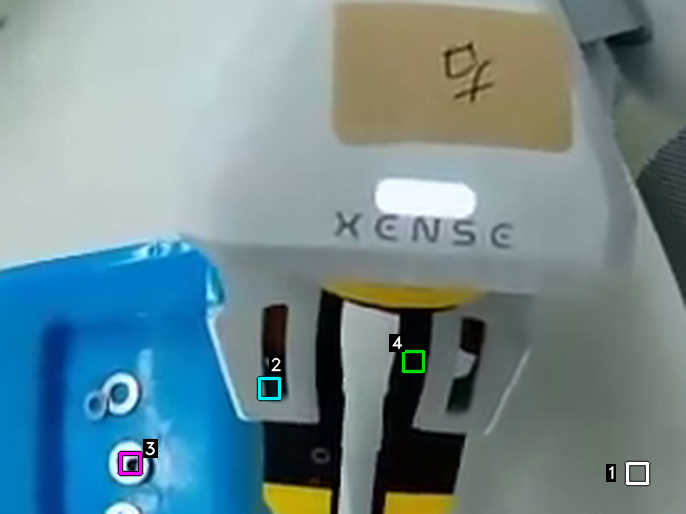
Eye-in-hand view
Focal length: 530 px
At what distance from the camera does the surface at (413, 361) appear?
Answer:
approx. 0.140 meters
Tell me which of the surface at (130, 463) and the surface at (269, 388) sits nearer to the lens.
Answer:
the surface at (269, 388)
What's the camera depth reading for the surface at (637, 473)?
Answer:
approx. 0.202 meters
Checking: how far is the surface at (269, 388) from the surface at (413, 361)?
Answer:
approx. 0.040 meters
